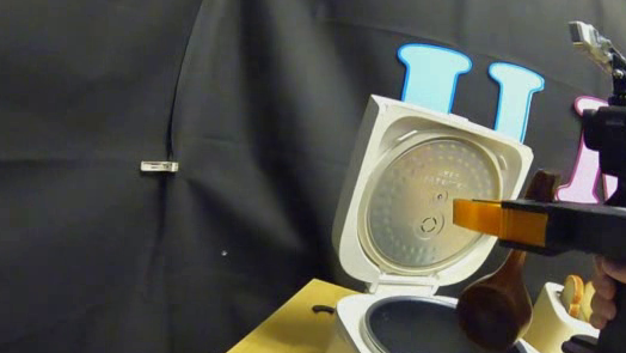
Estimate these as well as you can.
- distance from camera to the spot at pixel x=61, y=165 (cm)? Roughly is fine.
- I'd estimate 61 cm.
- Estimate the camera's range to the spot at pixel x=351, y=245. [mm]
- Approximately 427 mm.
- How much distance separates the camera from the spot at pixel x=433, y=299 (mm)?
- Looks like 455 mm.
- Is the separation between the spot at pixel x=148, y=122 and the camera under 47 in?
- Yep
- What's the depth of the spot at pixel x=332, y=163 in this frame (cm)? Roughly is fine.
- Approximately 83 cm.
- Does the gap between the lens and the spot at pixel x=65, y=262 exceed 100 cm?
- Nope
